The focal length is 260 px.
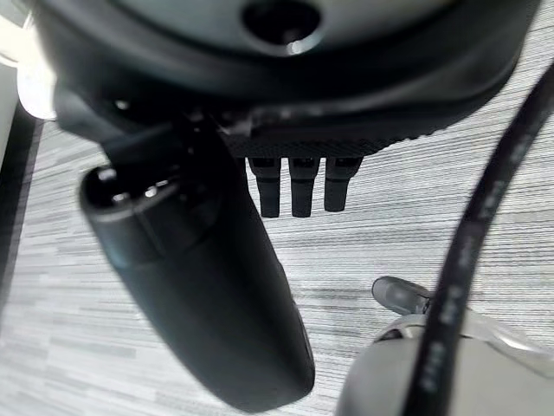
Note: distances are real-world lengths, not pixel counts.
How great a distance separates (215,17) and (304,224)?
64.6 cm

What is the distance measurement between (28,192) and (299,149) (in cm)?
201.0

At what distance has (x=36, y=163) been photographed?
4.935 feet

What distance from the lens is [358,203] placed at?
627mm

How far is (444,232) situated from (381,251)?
0.426 ft

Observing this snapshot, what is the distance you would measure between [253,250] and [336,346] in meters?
0.628

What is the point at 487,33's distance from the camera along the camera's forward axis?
1.84 inches

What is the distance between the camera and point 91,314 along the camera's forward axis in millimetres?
1086

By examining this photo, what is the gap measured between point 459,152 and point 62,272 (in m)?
1.595

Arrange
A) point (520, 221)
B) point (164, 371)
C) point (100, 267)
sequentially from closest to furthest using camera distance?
1. point (520, 221)
2. point (164, 371)
3. point (100, 267)

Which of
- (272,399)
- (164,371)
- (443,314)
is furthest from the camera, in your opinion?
(164,371)

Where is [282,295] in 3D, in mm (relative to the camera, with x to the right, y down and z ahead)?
(2, 25, 83)

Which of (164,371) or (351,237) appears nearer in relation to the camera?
(351,237)

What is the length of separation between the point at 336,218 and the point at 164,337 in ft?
1.981

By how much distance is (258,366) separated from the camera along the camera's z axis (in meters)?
0.080

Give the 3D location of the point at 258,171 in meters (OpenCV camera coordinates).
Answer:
(-0.010, -0.025, 0.142)

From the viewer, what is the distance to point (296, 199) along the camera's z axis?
18.2 centimetres

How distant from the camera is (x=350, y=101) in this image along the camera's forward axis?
53 millimetres

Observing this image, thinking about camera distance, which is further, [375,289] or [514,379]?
[375,289]

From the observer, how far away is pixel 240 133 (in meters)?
0.064

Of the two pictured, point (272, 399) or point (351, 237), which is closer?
point (272, 399)

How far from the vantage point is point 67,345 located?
1145 millimetres

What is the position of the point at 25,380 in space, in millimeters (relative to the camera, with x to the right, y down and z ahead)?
(-1240, 806, 1278)
